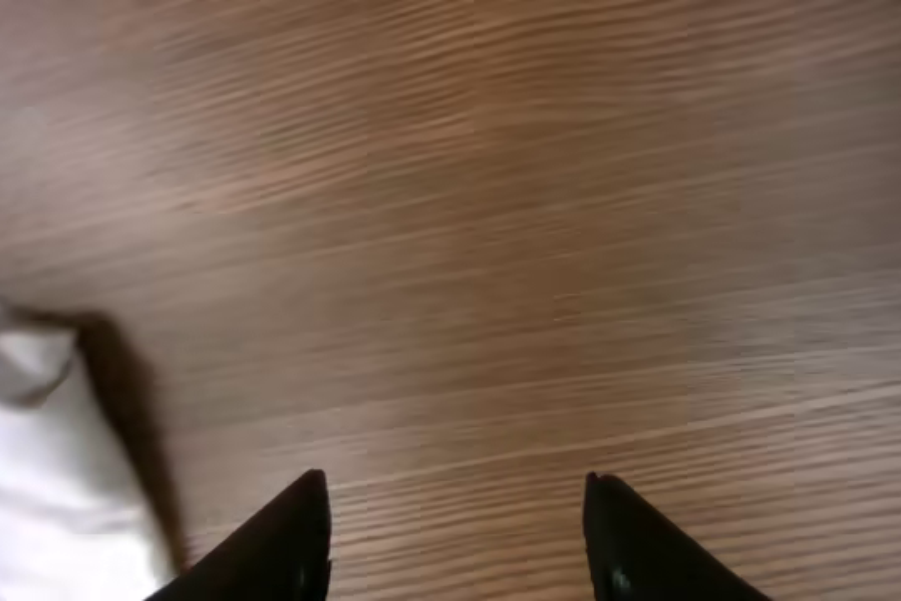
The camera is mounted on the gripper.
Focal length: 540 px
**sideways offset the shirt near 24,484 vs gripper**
19 centimeters to the left or so.

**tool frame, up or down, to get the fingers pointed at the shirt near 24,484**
You'd move down.

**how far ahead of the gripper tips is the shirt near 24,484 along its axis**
10 centimeters.

